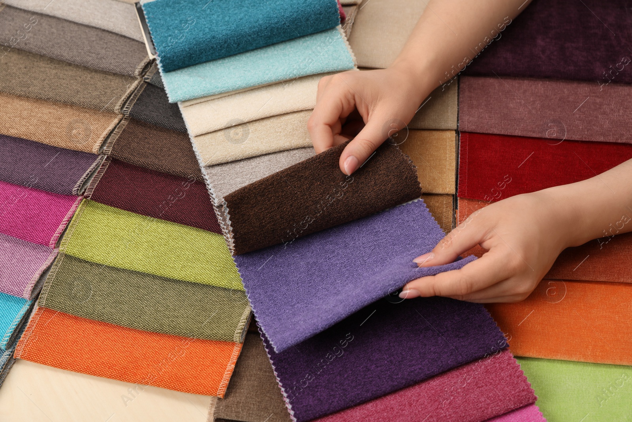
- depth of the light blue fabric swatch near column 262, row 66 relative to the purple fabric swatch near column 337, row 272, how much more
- 8.4 centimetres.
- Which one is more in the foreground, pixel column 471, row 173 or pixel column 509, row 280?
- Pixel column 509, row 280.
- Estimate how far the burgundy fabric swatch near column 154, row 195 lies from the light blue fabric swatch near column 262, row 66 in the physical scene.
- 16.5 centimetres.
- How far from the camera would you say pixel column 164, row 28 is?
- 55.4 centimetres.
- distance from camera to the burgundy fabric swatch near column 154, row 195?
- 53.1 centimetres.
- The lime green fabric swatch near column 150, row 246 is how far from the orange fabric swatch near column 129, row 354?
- 9.5 centimetres.
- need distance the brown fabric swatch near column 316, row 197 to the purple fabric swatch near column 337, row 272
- 6.6 centimetres.
